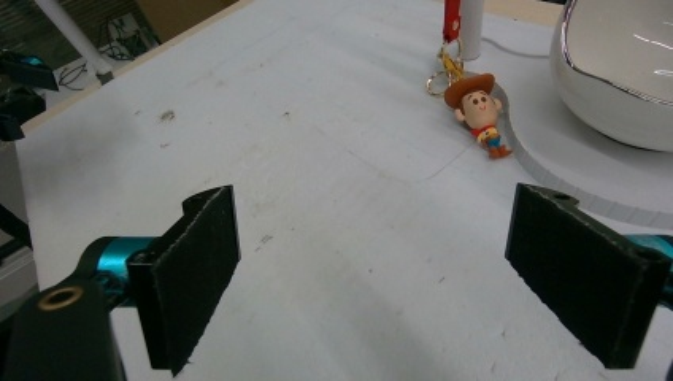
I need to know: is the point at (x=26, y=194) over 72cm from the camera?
no
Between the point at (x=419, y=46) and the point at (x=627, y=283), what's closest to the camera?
point at (x=627, y=283)
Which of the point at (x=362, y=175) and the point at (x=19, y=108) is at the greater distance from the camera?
point at (x=19, y=108)
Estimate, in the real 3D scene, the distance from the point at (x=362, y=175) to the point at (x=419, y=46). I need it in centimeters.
18.3
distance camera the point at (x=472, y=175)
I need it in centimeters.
25.1
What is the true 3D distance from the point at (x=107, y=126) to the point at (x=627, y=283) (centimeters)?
49.6
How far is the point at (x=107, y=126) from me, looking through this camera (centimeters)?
41.9
